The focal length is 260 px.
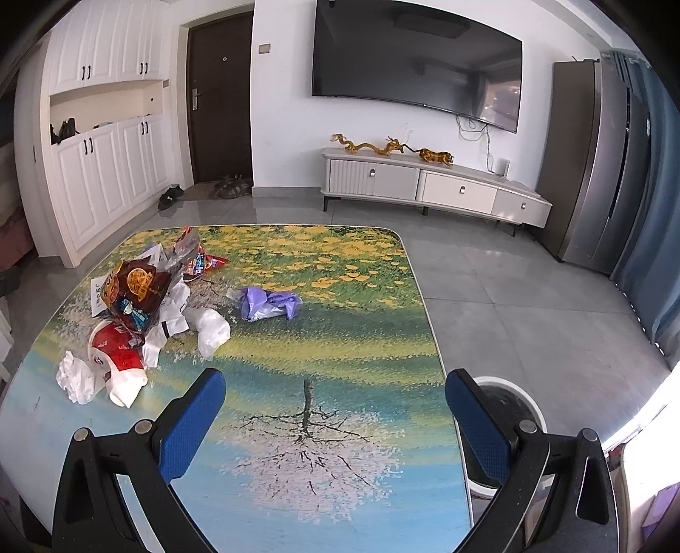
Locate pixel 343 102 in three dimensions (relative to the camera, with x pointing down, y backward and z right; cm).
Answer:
(-134.4, -145.7, 5.3)

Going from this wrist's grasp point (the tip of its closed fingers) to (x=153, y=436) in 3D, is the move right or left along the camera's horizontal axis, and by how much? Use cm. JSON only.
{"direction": "left", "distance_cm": 5.7}

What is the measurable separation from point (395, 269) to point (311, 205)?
5.224 ft

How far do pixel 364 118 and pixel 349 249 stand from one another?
163.0 centimetres

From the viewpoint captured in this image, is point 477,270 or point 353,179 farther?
point 353,179

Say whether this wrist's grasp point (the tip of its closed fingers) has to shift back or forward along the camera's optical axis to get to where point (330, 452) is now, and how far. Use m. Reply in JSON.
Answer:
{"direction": "forward", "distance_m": 0.040}

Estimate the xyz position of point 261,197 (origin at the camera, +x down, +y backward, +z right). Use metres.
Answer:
(-0.795, -1.961, -0.603)

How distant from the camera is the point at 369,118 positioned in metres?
1.518

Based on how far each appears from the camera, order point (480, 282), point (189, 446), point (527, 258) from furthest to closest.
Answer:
point (527, 258) > point (480, 282) > point (189, 446)

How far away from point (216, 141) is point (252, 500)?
2.891 meters

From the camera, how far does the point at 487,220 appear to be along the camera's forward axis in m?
1.901

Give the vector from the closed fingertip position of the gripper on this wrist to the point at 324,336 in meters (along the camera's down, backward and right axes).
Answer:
(0.004, -0.132, -0.013)

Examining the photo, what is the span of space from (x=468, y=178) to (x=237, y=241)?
5.455 feet

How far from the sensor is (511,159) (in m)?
1.564

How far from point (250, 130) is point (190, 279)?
1841 millimetres

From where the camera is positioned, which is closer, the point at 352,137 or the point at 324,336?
the point at 324,336

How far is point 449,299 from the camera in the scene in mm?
1055

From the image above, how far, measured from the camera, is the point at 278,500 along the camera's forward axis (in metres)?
0.136

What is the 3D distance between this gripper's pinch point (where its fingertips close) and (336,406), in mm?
89

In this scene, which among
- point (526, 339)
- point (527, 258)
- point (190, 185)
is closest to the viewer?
point (526, 339)

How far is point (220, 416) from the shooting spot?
18.5 cm

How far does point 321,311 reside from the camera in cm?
29.0

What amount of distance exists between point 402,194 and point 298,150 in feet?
2.723

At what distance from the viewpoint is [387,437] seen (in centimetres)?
17.9

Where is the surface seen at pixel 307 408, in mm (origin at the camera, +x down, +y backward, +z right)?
(91, -198, -23)

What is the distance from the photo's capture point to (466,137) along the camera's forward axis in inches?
60.00
